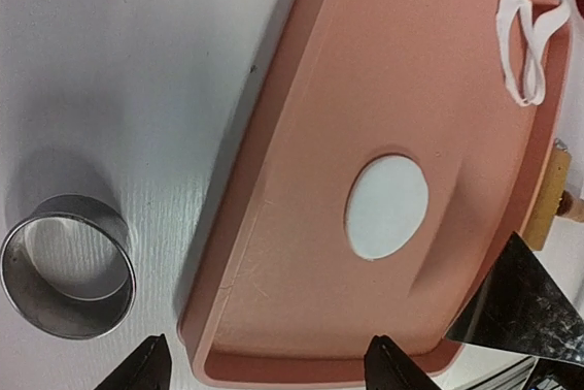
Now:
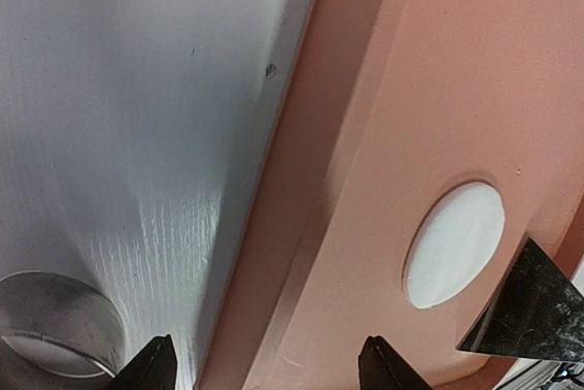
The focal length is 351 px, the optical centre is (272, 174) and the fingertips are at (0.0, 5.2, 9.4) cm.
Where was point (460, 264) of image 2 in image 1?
[395, 224]
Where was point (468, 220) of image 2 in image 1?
[394, 186]
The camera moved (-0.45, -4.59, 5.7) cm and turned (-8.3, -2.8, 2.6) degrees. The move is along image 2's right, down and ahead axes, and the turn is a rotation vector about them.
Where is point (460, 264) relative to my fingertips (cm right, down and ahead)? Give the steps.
Match in image 1: (395, 224)
Lens distortion: too large to triangulate
Depth by eye ≈ 15.1 cm
Right of the camera ≈ 9.2 cm
Down from the camera ≈ 4.4 cm
From the fingertips = (right, down, depth) - fingertips = (9.2, 4.4, 15.1) - (0.0, 5.2, 9.4) = (9.2, -0.8, 5.7) cm
Between the fingers? no
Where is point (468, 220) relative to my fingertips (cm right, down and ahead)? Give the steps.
Match in image 1: (394, 186)
Lens distortion: large, but it has little effect on this depth
With the camera's turn undone = (394, 186) rotated by (8.3, 2.8, -2.6) degrees = (414, 129)
Disparity in y = 129 - 220 = -91 px
Pixels from centre = 129 - 174 = -45 px
Depth = (focal length * move down - pixels from centre * move ahead) / disparity = (351 * (-4.59) - (-45) * 5.7) / (-91) = (-1611.09 - (-256.5)) / (-91) = -1354.59 / (-91) = 14.9 cm
Right of the camera ≈ 9.4 cm
Down from the camera ≈ 2.2 cm
From the fingertips = (right, down, depth) - fingertips = (9.4, 2.2, 14.9) - (0.0, 5.2, 9.4) = (9.4, -3.0, 5.5) cm
Between the fingers? no
